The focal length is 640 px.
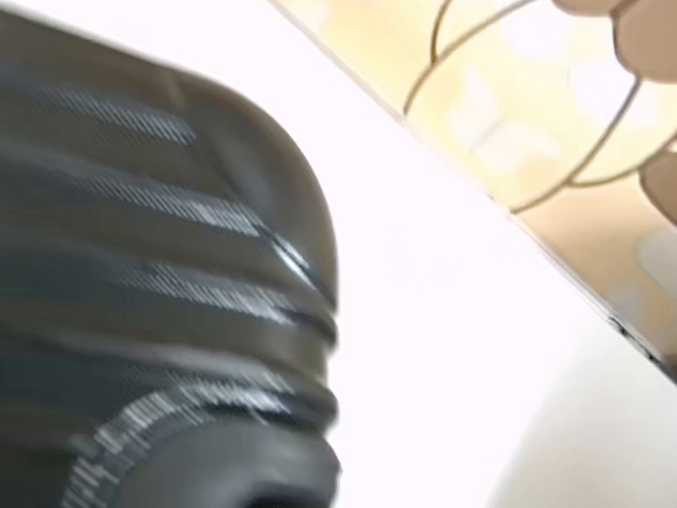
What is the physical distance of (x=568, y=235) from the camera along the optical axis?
0.573 meters

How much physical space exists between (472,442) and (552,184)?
8.90 inches

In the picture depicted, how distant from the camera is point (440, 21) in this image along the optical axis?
526 millimetres

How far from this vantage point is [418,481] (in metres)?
0.397

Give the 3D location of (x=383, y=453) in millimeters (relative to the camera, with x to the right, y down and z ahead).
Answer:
(24, 113, 393)

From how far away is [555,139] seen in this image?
1.745 ft

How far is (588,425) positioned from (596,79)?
23.1 cm

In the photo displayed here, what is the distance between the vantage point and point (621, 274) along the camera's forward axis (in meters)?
0.572

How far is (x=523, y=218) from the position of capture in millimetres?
581

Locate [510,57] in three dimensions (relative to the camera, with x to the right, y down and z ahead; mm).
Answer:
(126, -141, 513)

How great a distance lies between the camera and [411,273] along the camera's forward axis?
45.7 centimetres

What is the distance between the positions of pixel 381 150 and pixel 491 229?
0.336 feet

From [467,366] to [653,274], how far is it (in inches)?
8.08

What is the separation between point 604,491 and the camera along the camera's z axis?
1.514 feet

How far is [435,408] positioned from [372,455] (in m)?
0.057

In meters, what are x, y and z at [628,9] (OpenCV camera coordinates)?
(0.187, -0.151, 0.457)

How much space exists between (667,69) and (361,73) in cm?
20.6

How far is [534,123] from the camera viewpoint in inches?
20.94
